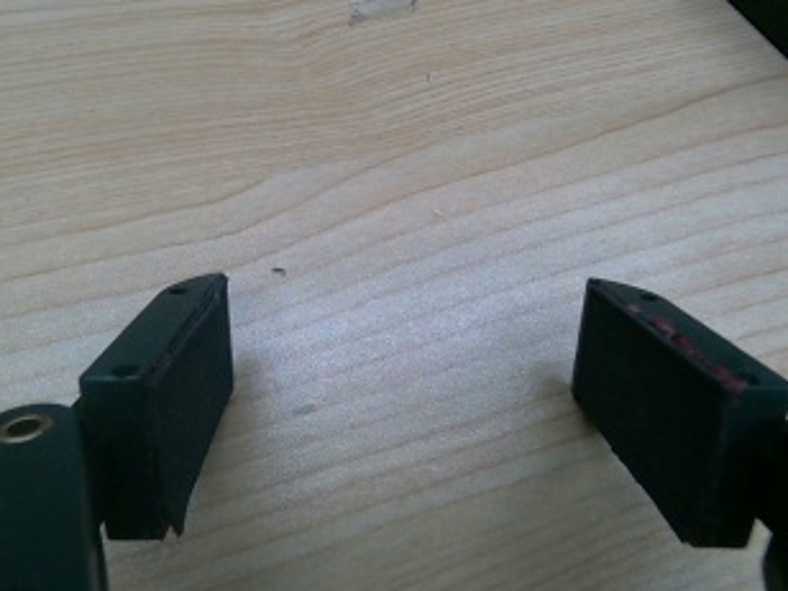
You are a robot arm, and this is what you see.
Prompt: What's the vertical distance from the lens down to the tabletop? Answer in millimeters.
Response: about 110 millimetres

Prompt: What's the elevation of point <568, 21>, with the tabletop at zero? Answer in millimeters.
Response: about 0 millimetres

